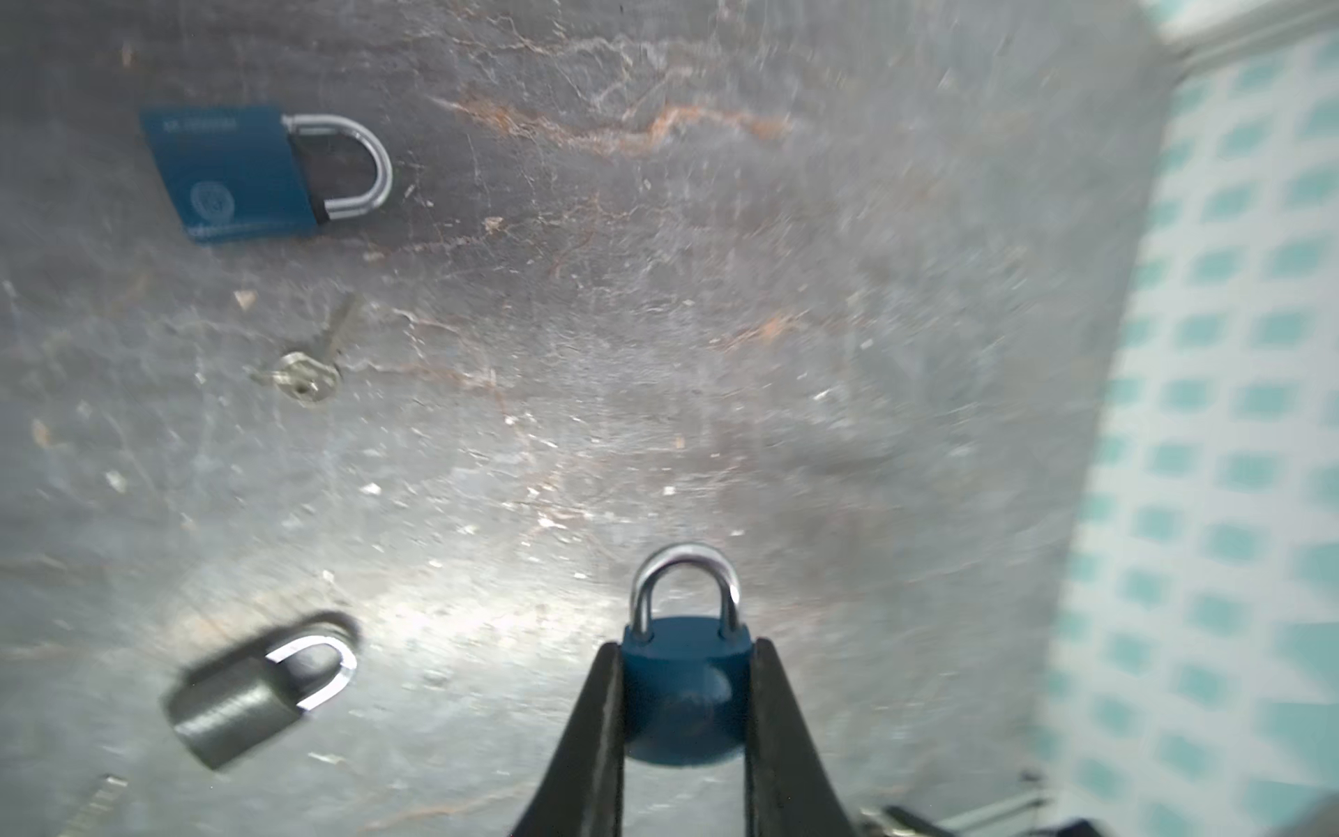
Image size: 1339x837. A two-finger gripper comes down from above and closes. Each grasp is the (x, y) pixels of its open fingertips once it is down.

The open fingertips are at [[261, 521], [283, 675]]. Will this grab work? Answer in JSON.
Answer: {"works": false, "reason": "finger_hits_object"}

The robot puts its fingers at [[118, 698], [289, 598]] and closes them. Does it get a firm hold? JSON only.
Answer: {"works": false, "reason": "slips"}

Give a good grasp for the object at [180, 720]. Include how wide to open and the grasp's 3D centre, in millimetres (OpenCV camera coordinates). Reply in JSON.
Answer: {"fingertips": [[156, 749], [324, 657]], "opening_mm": 52, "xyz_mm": [-160, 102, 173]}

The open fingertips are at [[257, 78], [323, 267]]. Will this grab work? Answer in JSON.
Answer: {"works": true}

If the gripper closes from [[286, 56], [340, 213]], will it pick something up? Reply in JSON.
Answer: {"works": false, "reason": "slips"}

